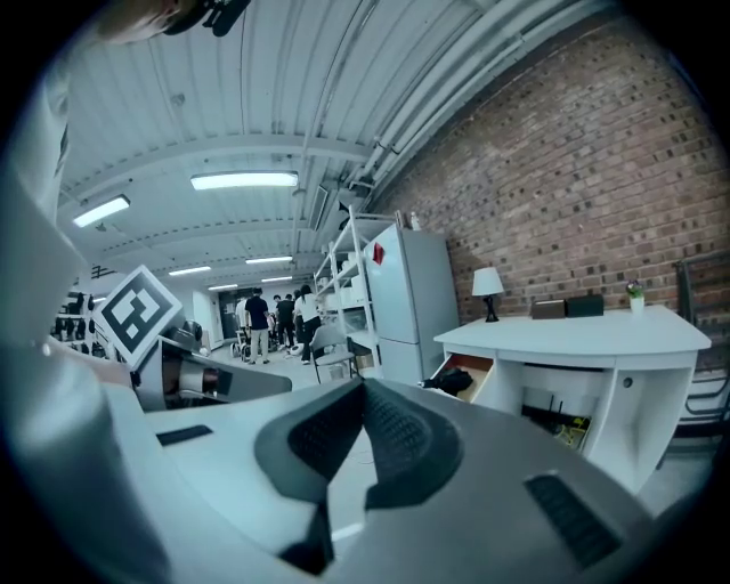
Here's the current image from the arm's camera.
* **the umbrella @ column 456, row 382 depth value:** 0.75 meters
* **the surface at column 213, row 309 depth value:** 4.38 meters
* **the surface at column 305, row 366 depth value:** 2.86 meters
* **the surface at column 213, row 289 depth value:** 4.35 meters
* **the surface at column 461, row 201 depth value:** 1.27 meters
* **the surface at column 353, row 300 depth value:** 1.95 meters
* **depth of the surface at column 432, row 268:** 1.28 meters
